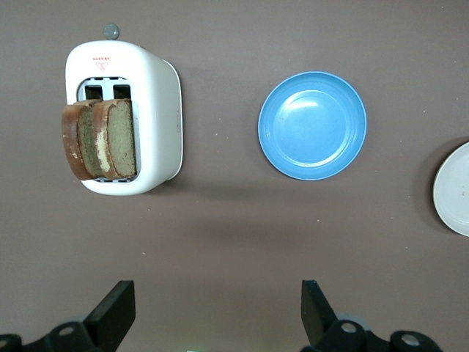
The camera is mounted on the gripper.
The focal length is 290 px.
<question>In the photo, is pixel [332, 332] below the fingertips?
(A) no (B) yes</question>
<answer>B</answer>
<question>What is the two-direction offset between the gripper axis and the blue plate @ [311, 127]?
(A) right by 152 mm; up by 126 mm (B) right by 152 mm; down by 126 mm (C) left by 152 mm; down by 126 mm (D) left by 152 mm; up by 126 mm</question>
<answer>A</answer>
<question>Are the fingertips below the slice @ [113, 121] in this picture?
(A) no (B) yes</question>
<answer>B</answer>
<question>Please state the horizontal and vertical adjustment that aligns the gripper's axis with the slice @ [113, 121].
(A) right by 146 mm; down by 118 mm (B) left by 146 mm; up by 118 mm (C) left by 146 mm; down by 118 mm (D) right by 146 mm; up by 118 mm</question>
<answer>B</answer>
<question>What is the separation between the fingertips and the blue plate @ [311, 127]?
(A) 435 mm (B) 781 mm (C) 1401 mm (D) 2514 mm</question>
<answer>A</answer>
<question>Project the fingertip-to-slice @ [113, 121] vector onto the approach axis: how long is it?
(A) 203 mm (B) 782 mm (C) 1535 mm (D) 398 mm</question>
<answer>A</answer>
